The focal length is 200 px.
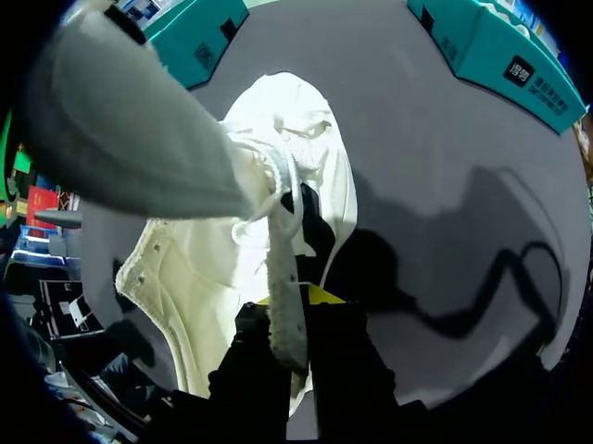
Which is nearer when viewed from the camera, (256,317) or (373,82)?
(256,317)

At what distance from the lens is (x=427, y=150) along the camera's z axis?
16.9 cm

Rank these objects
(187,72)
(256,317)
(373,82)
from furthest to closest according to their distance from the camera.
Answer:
1. (187,72)
2. (373,82)
3. (256,317)

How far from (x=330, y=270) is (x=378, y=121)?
163mm

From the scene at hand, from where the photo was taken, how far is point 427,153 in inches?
6.63

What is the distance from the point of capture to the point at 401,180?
172 mm

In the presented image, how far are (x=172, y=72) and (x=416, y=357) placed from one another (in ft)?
1.74

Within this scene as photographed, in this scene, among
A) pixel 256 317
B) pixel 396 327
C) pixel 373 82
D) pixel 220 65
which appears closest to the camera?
pixel 256 317

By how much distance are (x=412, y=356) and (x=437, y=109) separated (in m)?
0.28

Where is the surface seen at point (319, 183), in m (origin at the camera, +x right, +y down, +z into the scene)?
(0.015, -0.024, 0.162)

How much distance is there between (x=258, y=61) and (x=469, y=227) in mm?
366

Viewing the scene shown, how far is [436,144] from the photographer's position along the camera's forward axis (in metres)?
0.17

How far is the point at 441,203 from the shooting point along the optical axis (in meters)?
0.16

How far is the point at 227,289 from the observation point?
175mm

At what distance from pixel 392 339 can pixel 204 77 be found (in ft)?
1.50

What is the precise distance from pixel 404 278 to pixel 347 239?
0.07 metres

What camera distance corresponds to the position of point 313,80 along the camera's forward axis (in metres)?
0.21

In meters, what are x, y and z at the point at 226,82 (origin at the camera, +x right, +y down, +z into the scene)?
(-0.119, -0.208, 0.248)

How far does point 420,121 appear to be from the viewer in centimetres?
17.4

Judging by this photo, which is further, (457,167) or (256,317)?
(457,167)

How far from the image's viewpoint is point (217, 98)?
24.6cm

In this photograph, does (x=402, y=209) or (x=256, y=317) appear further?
(x=402, y=209)

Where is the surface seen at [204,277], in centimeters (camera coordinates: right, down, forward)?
(-9.4, 6.4, 16.8)
